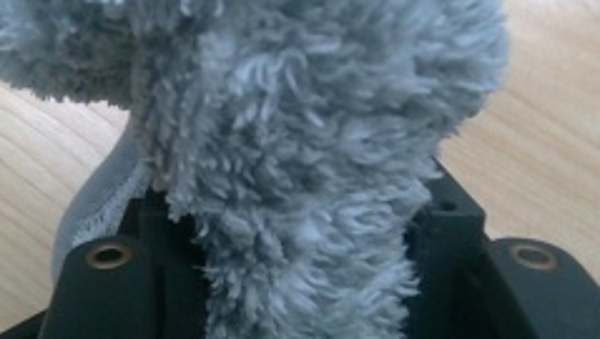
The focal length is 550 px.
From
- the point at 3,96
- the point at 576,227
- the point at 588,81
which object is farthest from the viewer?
the point at 588,81

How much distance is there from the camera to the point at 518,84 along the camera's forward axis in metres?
0.247

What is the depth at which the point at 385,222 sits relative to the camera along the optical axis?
0.248 feet

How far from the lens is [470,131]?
0.235 meters

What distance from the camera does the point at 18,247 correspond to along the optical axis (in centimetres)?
18.7

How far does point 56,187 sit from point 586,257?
8.02 inches

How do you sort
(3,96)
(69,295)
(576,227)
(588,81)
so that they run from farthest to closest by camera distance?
(588,81), (576,227), (3,96), (69,295)

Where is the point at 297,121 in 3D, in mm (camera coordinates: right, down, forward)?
(0, -6, 67)

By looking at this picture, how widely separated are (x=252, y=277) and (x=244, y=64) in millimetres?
29

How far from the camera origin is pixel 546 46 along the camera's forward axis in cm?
25.7

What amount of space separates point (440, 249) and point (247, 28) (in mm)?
41

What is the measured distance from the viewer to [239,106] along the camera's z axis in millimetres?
65

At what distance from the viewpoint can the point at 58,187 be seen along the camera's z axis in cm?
19.7

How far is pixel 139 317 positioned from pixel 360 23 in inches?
1.65

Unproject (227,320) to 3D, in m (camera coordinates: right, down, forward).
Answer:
(-0.010, 0.021, 0.078)

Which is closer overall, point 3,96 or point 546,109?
point 3,96

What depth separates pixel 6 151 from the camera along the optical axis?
19.7 cm

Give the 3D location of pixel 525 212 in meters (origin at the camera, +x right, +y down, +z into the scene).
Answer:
(0.088, 0.016, 0.227)

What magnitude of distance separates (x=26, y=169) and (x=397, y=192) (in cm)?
16.8

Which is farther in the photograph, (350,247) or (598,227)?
(598,227)

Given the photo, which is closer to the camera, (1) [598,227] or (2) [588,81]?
(1) [598,227]

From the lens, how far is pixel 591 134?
0.244m
